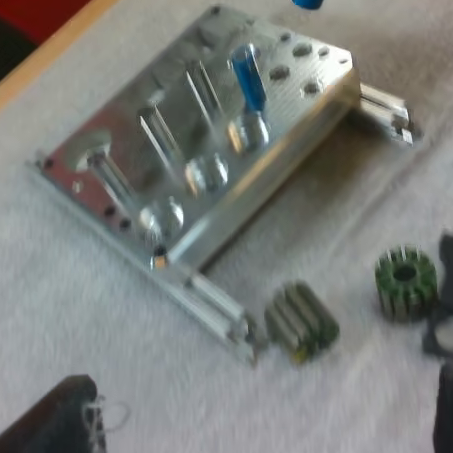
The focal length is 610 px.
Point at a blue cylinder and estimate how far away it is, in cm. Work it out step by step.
Location: (243, 57)
Edge pixels: (241, 46), (255, 110)
Size in the image = sqrt((255 - 241)^2 + (110 - 46)^2) = 66 px
Actual size: about 5.4 cm
Distance = focal length * actual size / size in the image = 610 * 5.4 / 66 = 49.9 cm
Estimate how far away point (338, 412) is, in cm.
41.3
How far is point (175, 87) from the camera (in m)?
0.56
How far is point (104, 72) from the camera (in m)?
0.70
